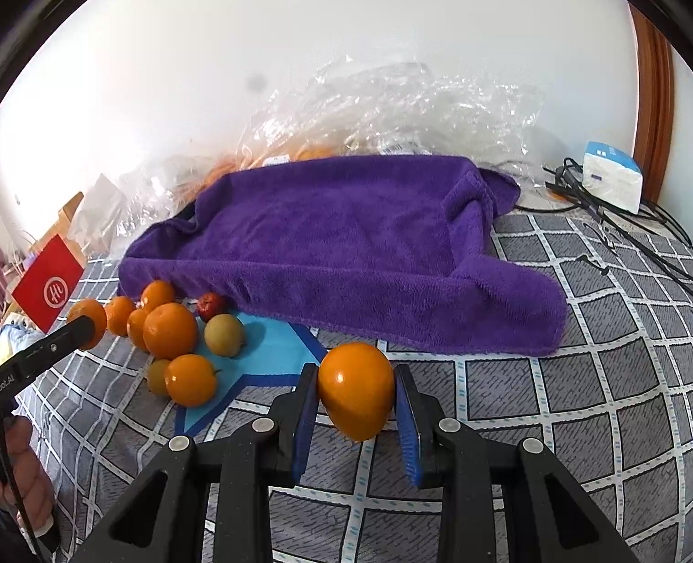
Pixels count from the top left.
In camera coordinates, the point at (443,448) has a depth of 6.7cm.
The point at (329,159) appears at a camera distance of 31.6cm.
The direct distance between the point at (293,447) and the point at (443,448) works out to 4.3cm.
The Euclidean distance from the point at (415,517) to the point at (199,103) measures 63.7cm.
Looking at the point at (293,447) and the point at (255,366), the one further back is the point at (255,366).
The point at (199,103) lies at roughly 41.2cm from the camera.
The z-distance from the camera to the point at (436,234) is 21.5cm.
